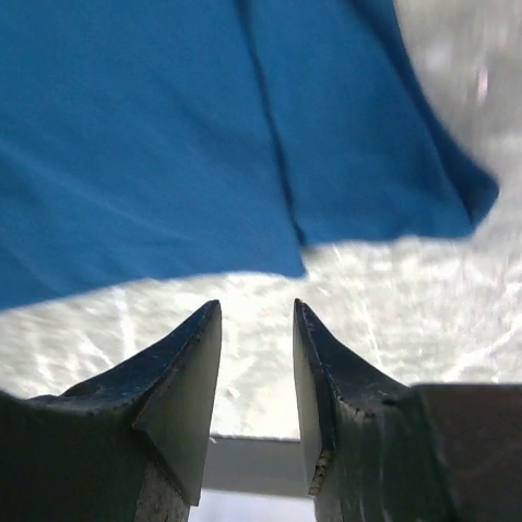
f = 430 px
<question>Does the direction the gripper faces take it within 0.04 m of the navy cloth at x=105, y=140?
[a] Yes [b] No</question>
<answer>b</answer>
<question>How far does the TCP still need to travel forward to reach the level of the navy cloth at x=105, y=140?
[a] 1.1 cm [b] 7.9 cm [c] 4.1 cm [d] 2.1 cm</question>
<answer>b</answer>
